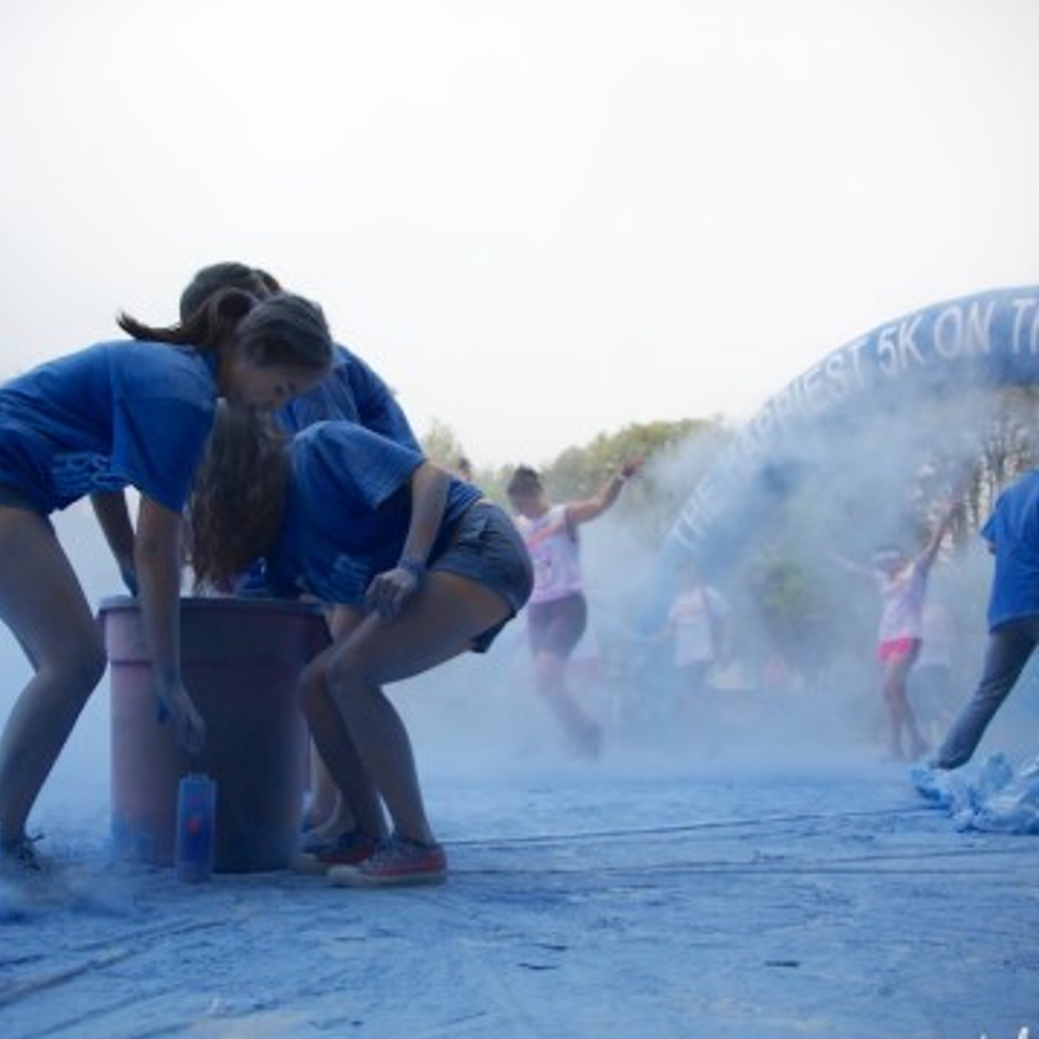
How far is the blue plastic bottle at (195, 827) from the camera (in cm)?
340.6
